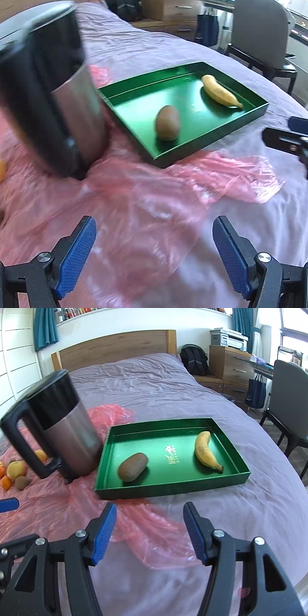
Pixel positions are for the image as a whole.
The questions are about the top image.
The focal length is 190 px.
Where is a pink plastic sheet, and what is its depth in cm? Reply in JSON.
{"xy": [136, 201], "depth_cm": 22.2}
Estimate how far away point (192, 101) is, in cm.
37.6
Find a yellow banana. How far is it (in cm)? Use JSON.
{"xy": [221, 94], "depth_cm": 34.8}
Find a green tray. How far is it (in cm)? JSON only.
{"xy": [197, 114], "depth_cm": 34.9}
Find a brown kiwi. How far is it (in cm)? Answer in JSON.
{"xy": [168, 123], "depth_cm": 28.6}
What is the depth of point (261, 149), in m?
0.289
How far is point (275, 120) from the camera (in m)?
0.341
